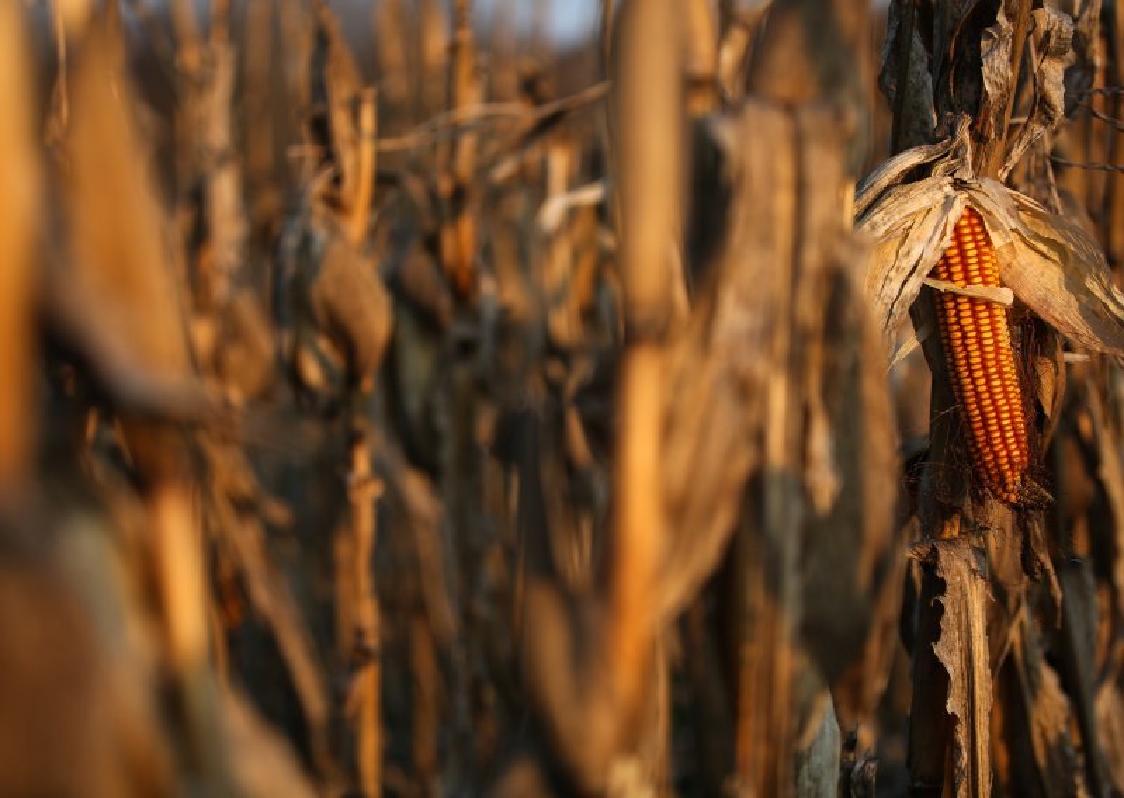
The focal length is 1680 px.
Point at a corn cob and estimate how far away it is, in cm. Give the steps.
Position in the image: (982, 360)
Opposite edges: (965, 208), (1008, 500)
Apparent span = sqrt((1008 - 965)^2 + (500 - 208)^2) = 295 px
True span ≈ 18.0 cm
Depth = focal length * true span / apparent span = 1680 * 18.0 / 295 = 102.5 cm
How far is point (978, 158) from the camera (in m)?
1.058
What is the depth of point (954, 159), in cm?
102.2
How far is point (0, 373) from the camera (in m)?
0.596
